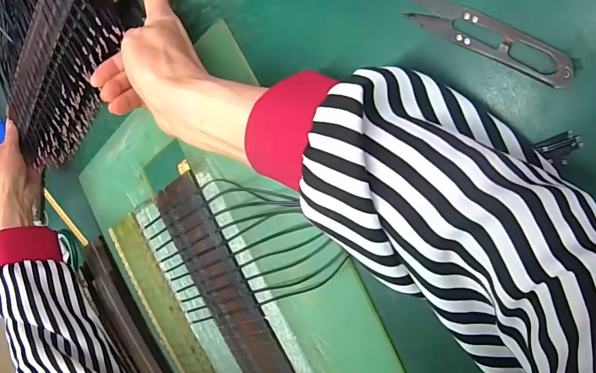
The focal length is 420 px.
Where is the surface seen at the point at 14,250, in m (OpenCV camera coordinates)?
(-0.287, 0.069, 0.355)

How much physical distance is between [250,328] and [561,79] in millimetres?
307

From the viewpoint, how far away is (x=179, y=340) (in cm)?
41.9

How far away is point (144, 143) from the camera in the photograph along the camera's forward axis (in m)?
0.376

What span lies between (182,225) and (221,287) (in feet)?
0.219

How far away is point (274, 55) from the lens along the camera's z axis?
27.9 centimetres

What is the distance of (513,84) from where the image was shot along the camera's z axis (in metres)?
0.203

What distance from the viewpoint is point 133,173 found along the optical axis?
396mm

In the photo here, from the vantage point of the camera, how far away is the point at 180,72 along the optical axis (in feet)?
0.795

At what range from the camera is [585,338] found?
0.131 m

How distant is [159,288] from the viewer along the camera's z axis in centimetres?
41.5

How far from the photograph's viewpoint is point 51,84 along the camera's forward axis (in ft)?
1.199

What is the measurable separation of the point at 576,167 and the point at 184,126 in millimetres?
227

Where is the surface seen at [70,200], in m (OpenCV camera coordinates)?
(-0.302, 0.021, 0.503)

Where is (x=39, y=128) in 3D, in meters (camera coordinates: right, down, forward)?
(-0.287, -0.064, 0.402)

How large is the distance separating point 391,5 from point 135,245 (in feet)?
1.122
